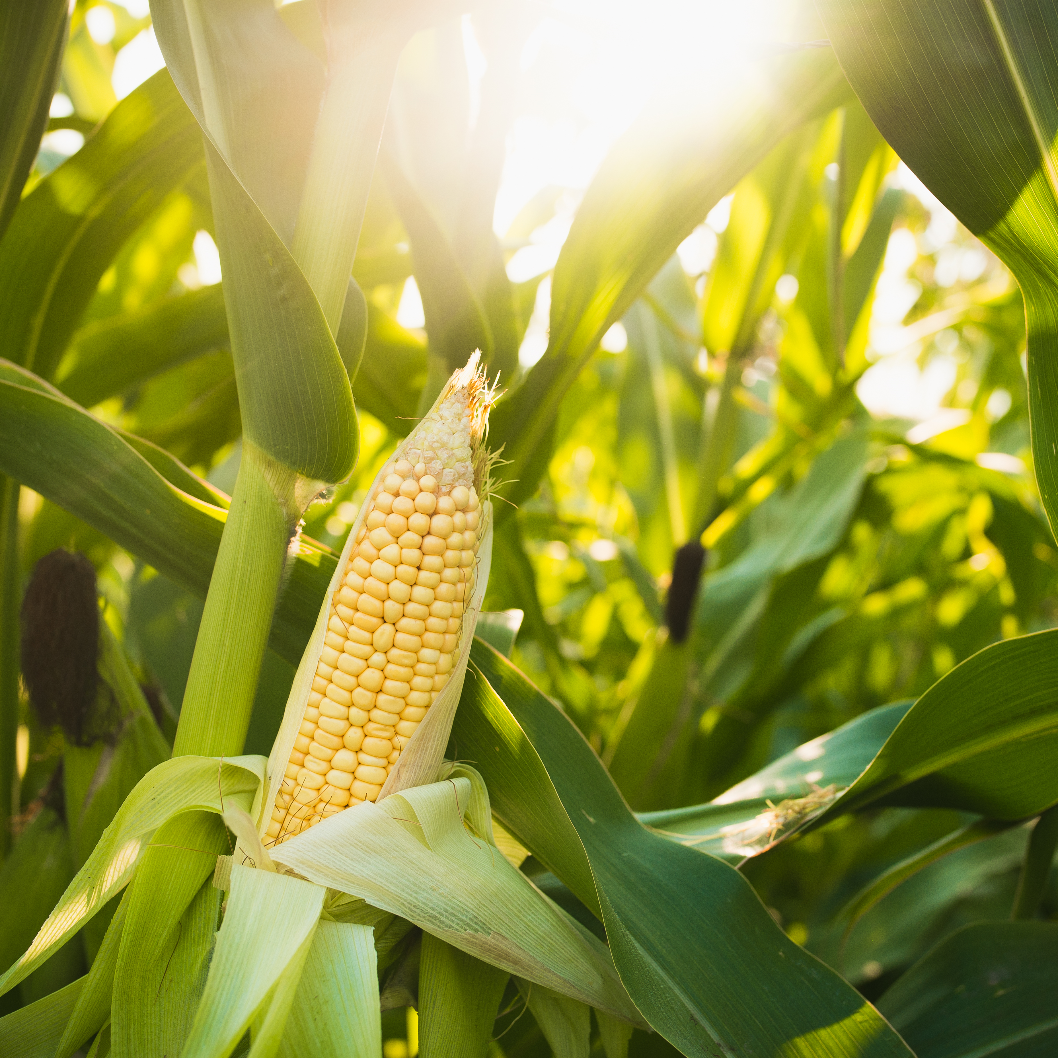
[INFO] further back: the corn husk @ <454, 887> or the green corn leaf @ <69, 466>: green corn leaf
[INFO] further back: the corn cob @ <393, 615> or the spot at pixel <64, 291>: spot at pixel <64, 291>
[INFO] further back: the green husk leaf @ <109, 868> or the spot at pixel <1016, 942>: spot at pixel <1016, 942>
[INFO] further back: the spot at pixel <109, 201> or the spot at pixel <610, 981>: spot at pixel <109, 201>
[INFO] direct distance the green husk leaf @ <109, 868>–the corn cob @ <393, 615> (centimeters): 11.7
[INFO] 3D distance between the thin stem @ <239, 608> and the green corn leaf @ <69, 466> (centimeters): 10.8
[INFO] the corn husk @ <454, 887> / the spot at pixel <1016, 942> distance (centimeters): 33.1
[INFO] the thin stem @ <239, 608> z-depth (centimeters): 35.7
